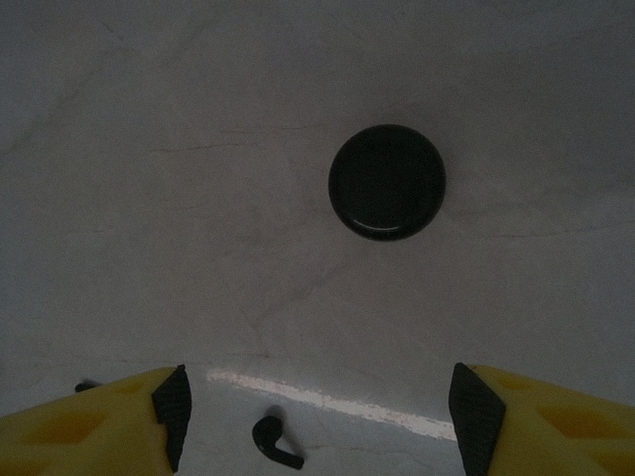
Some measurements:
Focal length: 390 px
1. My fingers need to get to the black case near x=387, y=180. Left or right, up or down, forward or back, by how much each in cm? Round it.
right 3 cm / up 2 cm / forward 8 cm
